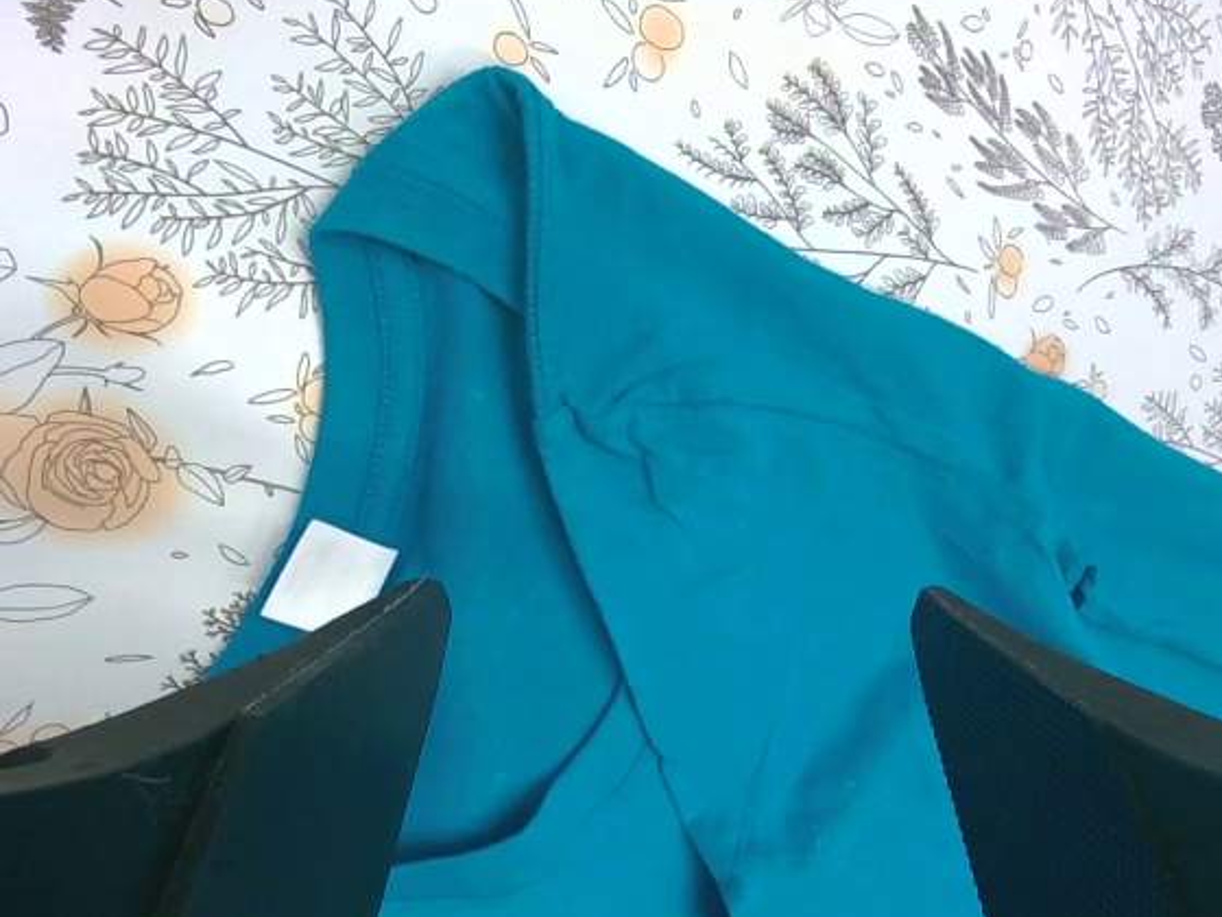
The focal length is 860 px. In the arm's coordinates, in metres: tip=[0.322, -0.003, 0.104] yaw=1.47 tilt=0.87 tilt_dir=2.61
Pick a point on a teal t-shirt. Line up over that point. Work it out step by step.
Teal t-shirt: pixel (681, 461)
Where the gripper would land: (532, 537)
Error right in the image: about 0.041 m
Error up in the image: about 0.019 m
Image right, in the arm's axes = (cos(yaw), sin(yaw)) = (cos(1.47), sin(1.47)) = (0.101, 0.995)
Image up, in the arm's axes = (-sin(yaw), cos(yaw)) = (-0.995, 0.101)
Move = error right * image right + error up * image up = 0.041 * (0.101, 0.995) + 0.019 * (-0.995, 0.101) = (-0.015, 0.043) m
Target = tip + move = (0.322, -0.003) + (-0.015, 0.043) = (0.307, 0.040) m
Length of the move = sqrt((-0.015)^2 + 0.043^2) = 0.046 m
Lined up before moving (within 0.02 m)? 0.046 >= 0.02, so no
